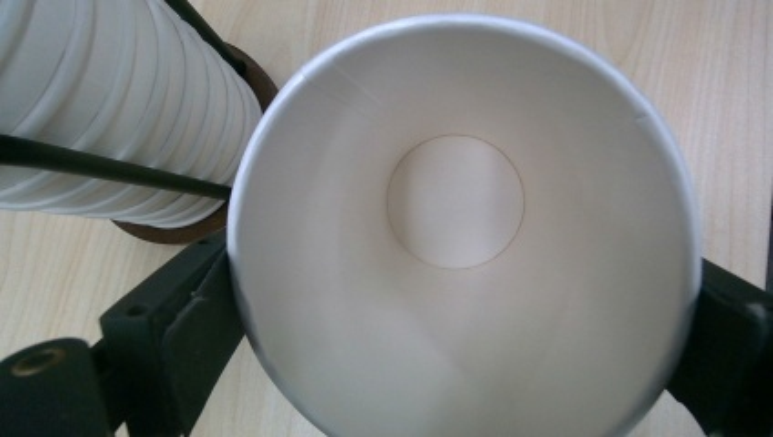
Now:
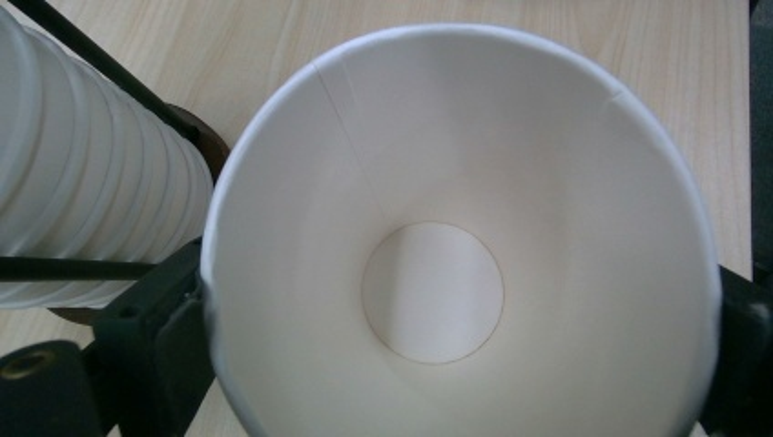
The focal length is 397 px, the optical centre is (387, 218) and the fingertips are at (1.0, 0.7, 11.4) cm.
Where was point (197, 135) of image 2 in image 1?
[244, 68]
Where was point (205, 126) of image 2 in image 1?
[250, 60]
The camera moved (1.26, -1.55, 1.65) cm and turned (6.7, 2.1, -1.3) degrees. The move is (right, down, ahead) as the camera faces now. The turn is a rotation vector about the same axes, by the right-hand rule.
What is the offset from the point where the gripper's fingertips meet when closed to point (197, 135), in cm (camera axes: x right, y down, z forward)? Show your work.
In image 1: (244, 68)
Lens distortion: small
With the camera's turn undone = (244, 68) rotated by (-6.7, -2.1, 1.3) degrees = (236, 114)
Shift in x = 236 - 197 = 39 px
Pixels from centre = 236 - 387 = -151 px
Depth = (focal length * move right - pixels from centre * move ahead) / shift = (397 * 1.26 - (-151) * 1.65) / 39 = (500.22 - (-249.15)) / 39 = 749.37 / 39 = 19.2 cm
Right of the camera = (x - centre x) * depth / focal length = (197 - 387) * 19.2 / 397 = -9.2 cm
Down from the camera = (y - centre y) * depth / focal length = (135 - 218) * 19.2 / 397 = -4.0 cm
From the fingertips = (right, down, depth) - fingertips = (-9.2, -4.0, 19.2) - (1.0, 0.7, 11.4) = (-10.2, -4.7, 7.8) cm
Would closing now pinch that exact spot? no
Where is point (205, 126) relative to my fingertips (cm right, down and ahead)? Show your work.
In image 1: (250, 60)
Lens distortion: small
With the camera's turn undone = (250, 60) rotated by (-6.7, -2.1, 1.3) degrees = (242, 107)
Shift in x = 242 - 205 = 37 px
Pixels from centre = 242 - 387 = -145 px
Depth = (focal length * move right - pixels from centre * move ahead) / shift = (397 * 1.26 - (-145) * 1.65) / 37 = (500.22 - (-239.25)) / 37 = 739.47 / 37 = 20.0 cm
Right of the camera = (x - centre x) * depth / focal length = (205 - 387) * 20.0 / 397 = -9.2 cm
Down from the camera = (y - centre y) * depth / focal length = (126 - 218) * 20.0 / 397 = -4.6 cm
From the fingertips = (right, down, depth) - fingertips = (-9.2, -4.6, 20.0) - (1.0, 0.7, 11.4) = (-10.2, -5.3, 8.6) cm
Would closing now pinch that exact spot? no
